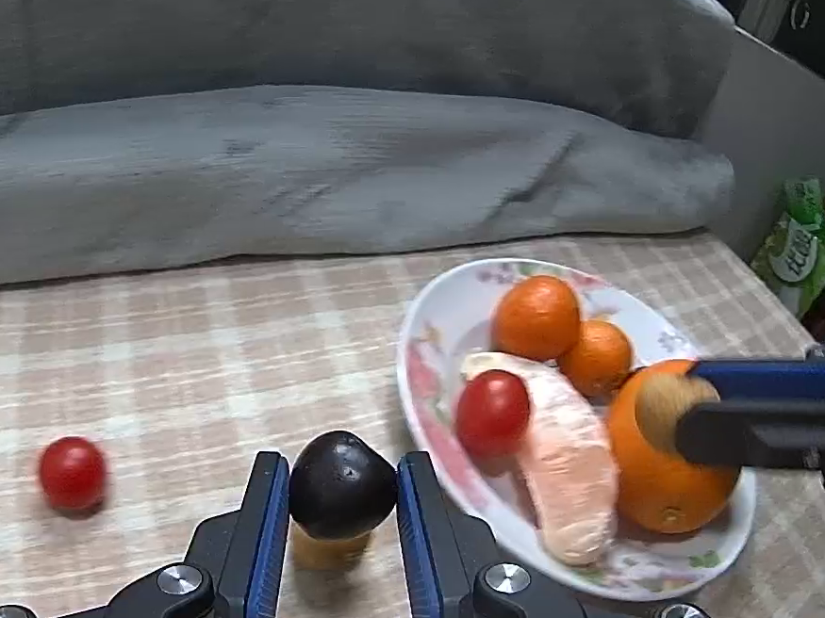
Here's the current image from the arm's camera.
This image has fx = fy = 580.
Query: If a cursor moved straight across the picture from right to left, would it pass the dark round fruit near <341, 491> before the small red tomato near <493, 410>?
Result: No.
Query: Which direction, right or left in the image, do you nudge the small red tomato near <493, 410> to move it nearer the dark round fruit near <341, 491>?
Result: Left.
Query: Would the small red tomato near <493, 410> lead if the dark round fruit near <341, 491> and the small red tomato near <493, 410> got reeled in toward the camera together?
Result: No.
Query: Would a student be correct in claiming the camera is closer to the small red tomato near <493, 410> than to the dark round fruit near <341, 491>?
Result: No.
